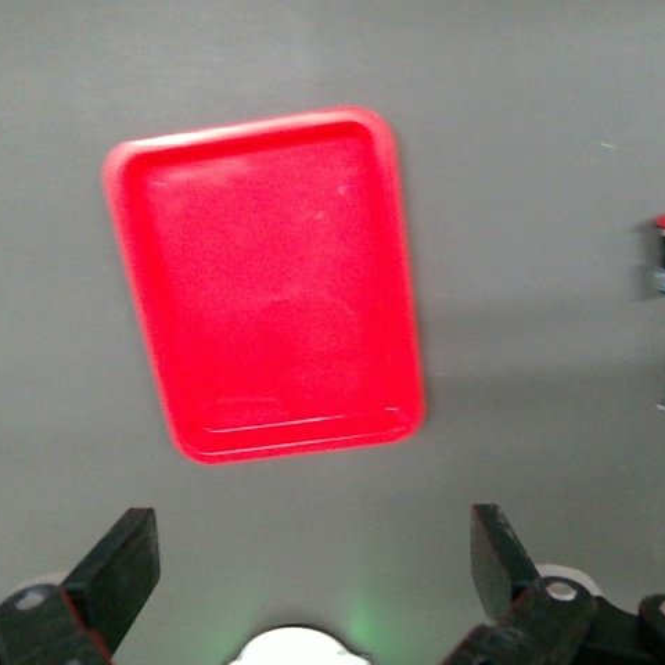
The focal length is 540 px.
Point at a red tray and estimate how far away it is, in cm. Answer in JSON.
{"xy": [261, 232], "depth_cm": 53.0}
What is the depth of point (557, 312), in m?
0.552
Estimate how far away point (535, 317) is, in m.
0.555
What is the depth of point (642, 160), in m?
0.508
